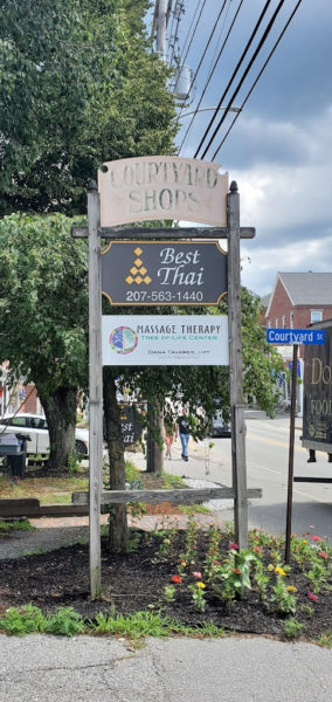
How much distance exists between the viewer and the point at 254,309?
27.8ft

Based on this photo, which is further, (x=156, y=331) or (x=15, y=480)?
(x=15, y=480)

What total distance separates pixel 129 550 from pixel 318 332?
3.03 metres

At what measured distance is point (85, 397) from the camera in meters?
8.00

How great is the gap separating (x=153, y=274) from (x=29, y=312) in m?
1.19

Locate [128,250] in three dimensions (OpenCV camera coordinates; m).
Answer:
(-0.35, -0.91, 6.56)

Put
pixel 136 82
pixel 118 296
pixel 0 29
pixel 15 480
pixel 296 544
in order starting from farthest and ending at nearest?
pixel 136 82
pixel 15 480
pixel 0 29
pixel 296 544
pixel 118 296

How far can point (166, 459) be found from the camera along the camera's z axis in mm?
23172

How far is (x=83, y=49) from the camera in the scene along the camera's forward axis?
12750 mm

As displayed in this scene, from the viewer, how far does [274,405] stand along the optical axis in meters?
8.39

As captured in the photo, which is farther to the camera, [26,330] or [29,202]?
[29,202]

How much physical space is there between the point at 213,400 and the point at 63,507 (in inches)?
170

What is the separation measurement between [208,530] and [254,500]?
523cm

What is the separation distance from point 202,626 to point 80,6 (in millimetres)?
11456

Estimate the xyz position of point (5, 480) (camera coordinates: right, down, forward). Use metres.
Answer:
(-3.34, 2.69, 15.02)

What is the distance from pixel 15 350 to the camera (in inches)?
276

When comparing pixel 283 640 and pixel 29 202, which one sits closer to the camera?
pixel 283 640

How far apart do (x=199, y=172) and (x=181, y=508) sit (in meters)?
6.65

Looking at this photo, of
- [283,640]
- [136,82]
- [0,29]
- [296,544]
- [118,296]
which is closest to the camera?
[283,640]

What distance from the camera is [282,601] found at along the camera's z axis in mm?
5492

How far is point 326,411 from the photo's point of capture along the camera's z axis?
12.7 metres

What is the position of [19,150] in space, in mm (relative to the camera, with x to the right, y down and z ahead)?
(-2515, -3437, 12383)

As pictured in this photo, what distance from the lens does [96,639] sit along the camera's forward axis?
5.04 meters
